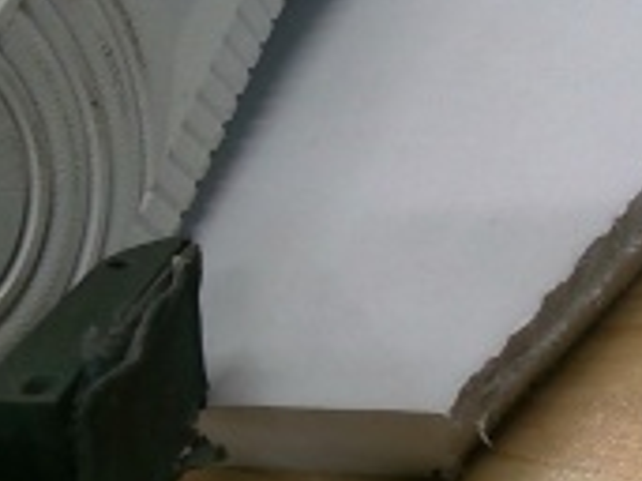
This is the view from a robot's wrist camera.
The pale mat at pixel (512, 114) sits 4.9 inches from the camera.
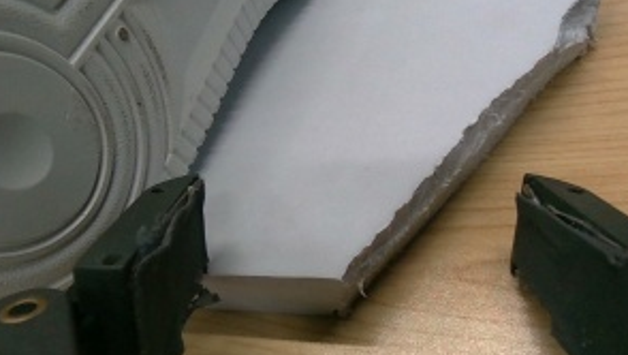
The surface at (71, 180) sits 3.6 inches from the camera.
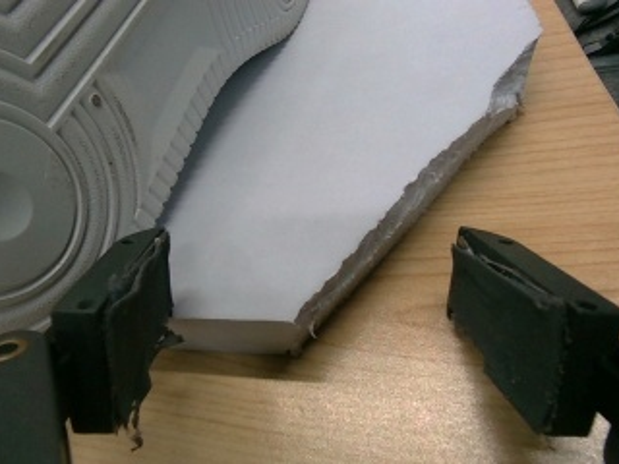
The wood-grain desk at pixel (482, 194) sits 5.2 inches from the camera.
